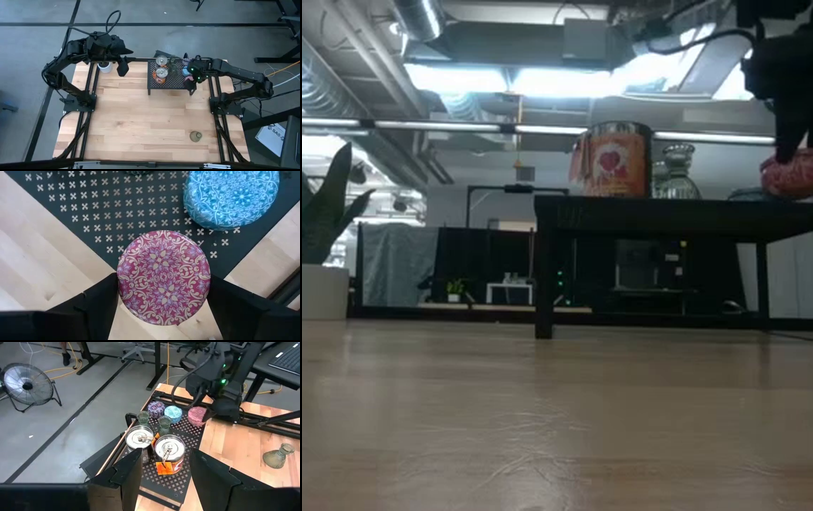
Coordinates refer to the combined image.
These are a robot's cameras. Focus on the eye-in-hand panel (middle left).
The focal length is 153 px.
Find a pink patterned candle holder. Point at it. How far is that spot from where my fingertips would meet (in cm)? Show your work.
Where the fingertips would meet: pixel (164, 280), depth ≈ 10.9 cm
Pink patterned candle holder: pixel (163, 283), depth ≈ 9.8 cm
Forward = object depth - fingertip depth = 9.8 - 10.9 = -1.1 cm
Right of the fingertips ≈ -0.1 cm
Down from the fingertips ≈ 0.0 cm
Distance = √(forward² + right² + down²) = √((-1.1)² + (-0.1)² + 0.0²) = 1.1 cm
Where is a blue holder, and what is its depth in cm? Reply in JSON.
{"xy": [230, 194], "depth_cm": 10.7}
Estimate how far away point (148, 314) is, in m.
0.098
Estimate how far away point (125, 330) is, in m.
0.303
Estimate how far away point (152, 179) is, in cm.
14.9
